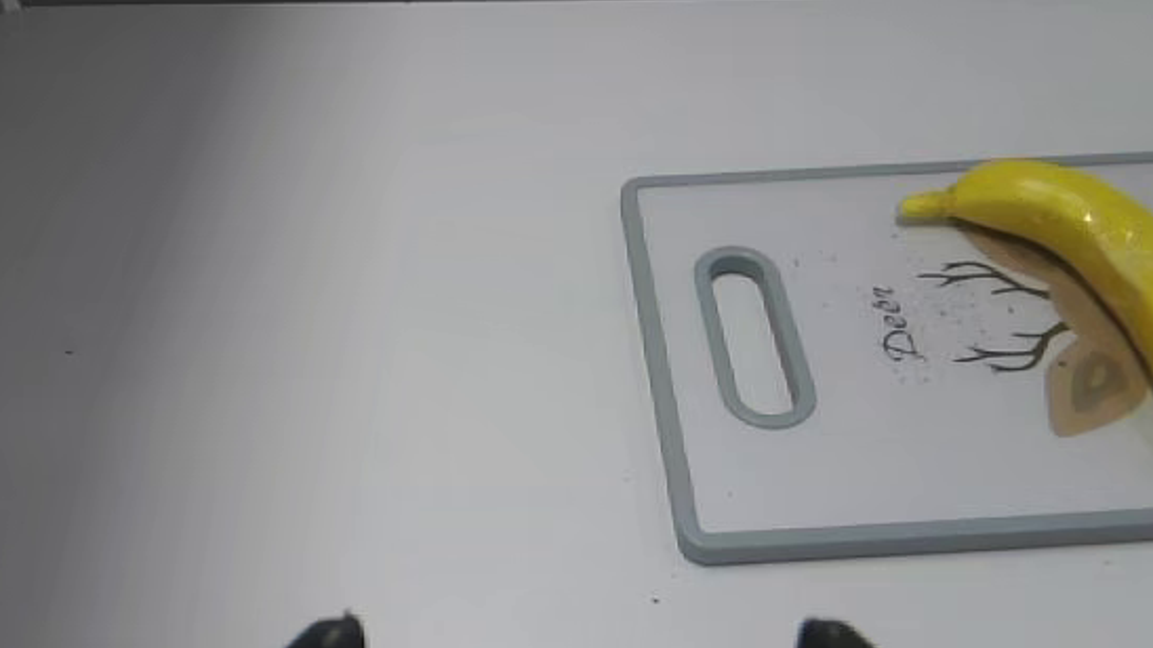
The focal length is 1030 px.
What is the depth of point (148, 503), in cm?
41.0
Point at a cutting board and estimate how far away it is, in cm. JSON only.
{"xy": [878, 388], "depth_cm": 44.1}
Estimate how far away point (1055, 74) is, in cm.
59.5
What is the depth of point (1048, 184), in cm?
47.7
